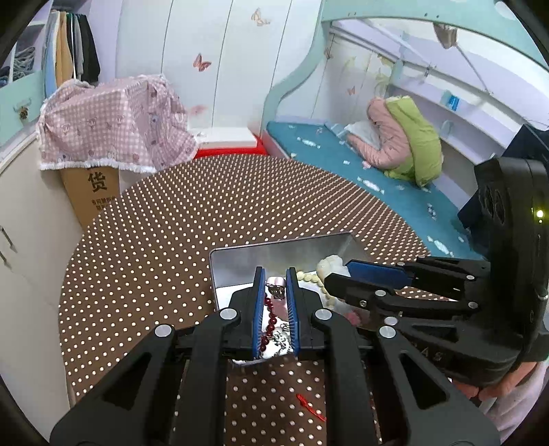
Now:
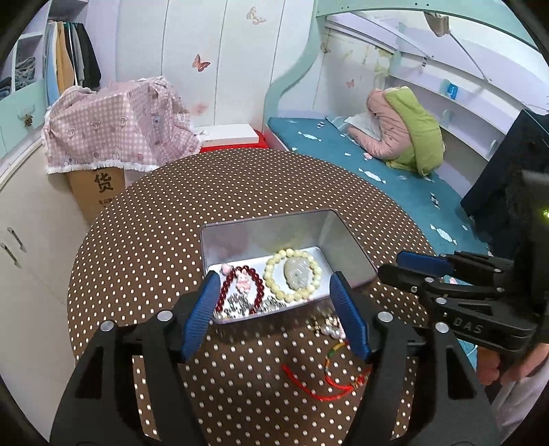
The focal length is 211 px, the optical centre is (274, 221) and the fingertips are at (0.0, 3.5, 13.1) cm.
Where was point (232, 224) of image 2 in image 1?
[245, 248]
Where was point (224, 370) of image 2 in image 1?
[236, 402]
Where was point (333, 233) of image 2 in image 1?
[346, 255]
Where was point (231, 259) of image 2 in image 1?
[241, 281]
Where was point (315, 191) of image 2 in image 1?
[318, 203]
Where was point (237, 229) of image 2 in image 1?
[249, 252]
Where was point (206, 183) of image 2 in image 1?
[208, 193]
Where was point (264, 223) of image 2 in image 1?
[278, 246]
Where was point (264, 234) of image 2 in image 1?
[277, 255]
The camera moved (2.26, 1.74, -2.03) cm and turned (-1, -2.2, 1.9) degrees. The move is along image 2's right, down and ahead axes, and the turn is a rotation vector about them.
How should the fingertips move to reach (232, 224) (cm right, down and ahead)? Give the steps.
In image 1: (245, 248)
Lens distortion: small
Without the rotation = (245, 248) rotated by (1, 2.2, -1.9) degrees = (254, 245)
Disparity in x = 254 − 232 = 22 px
Pixels from centre = 254 − 274 = -20 px
Depth = (focal length × move right − pixels from centre × move ahead) ÷ disparity = (211 × 2.26 − (-20) × (-2.03)) ÷ 22 = (476.86 − 40.6) ÷ 22 = 436.26 ÷ 22 = 19.8 cm
Right of the camera = (x − centre x) × depth ÷ focal length = (232 − 274) × 19.8 ÷ 211 = -3.9 cm
Down from the camera = (y − centre y) × depth ÷ focal length = (224 − 221) × 19.8 ÷ 211 = 0.3 cm
Offset = (right, down, depth) − fingertips = (-3.9, 0.3, 19.8) − (0.0, 3.5, 13.1) = (-3.9, -3.2, 6.7) cm
If I closed now, would that point be between the fingertips? no
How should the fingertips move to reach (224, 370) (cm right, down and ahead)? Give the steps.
In image 1: (236, 402)
Lens distortion: large, but it mostly cancels out here
Without the rotation = (236, 402) rotated by (1, 2.2, -1.9) degrees = (251, 396)
Disparity in x = 251 − 224 = 27 px
Pixels from centre = 251 − 274 = -23 px
Depth = (focal length × move right − pixels from centre × move ahead) ÷ disparity = (211 × 2.26 − (-23) × (-2.03)) ÷ 27 = (476.86 − 46.69) ÷ 27 = 430.17 ÷ 27 = 15.9 cm
Right of the camera ≈ -4.7 cm
Down from the camera ≈ 14.0 cm
Offset = (right, down, depth) − fingertips = (-4.7, 14.0, 15.9) − (0.0, 3.5, 13.1) = (-4.7, 10.5, 2.8) cm
If I closed now, would that point be between the fingertips? no
